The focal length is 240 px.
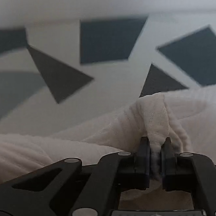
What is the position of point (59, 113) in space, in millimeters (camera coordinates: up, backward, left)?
(-7, -260, 53)

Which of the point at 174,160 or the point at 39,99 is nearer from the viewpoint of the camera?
the point at 174,160

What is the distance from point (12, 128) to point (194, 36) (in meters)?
0.28

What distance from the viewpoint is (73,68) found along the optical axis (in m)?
0.31

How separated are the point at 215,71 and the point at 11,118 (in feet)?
0.82

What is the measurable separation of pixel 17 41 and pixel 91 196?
349mm

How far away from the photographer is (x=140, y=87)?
273mm

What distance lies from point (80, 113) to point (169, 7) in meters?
0.25

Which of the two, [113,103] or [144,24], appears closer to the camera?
[113,103]

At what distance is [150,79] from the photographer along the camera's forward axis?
0.920 ft

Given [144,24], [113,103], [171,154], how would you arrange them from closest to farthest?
[171,154] < [113,103] < [144,24]

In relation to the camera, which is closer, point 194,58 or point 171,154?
point 171,154

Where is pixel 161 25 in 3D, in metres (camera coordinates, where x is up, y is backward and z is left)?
(0.127, -0.356, -0.081)

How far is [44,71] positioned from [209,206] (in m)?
0.28

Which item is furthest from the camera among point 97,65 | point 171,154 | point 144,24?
point 144,24

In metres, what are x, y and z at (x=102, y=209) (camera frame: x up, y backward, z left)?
(-0.029, -0.066, 0.002)

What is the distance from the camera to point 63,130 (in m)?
0.23

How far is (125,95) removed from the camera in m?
0.27

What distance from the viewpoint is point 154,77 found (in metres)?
0.28

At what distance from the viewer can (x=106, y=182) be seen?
0.08 meters

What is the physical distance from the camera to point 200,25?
1.155 feet

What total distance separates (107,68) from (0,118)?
0.14 meters

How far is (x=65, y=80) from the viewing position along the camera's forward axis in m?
0.29
